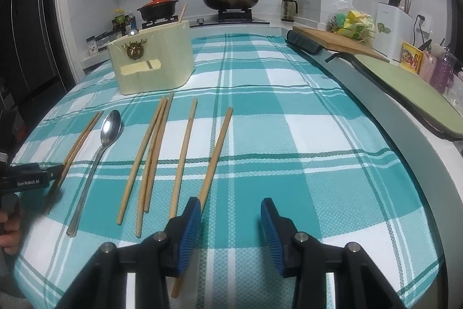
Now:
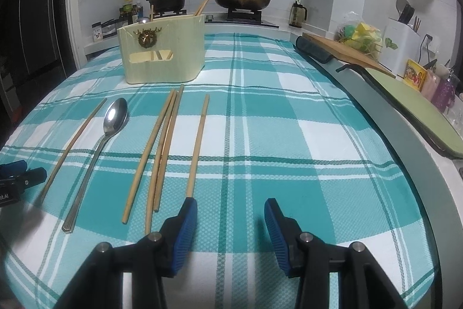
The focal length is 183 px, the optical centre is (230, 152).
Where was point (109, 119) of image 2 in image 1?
[105, 130]
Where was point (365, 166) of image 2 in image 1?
[356, 155]
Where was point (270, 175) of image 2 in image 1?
[253, 172]
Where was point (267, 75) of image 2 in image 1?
[255, 73]
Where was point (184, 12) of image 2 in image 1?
[176, 18]
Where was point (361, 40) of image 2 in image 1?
[354, 28]
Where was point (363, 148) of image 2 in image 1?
[355, 137]
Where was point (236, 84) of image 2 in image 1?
[224, 85]
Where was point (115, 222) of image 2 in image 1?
[112, 224]
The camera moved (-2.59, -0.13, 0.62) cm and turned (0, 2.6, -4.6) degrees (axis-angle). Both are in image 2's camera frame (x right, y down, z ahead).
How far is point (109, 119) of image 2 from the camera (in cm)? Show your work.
Match in image 1: (105, 130)
Lens distortion: too large to triangulate
Estimated depth ≈ 20.0 cm
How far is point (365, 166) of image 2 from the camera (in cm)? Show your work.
Match in image 1: (356, 155)
Lens distortion: too large to triangulate
Estimated depth ≈ 18.4 cm
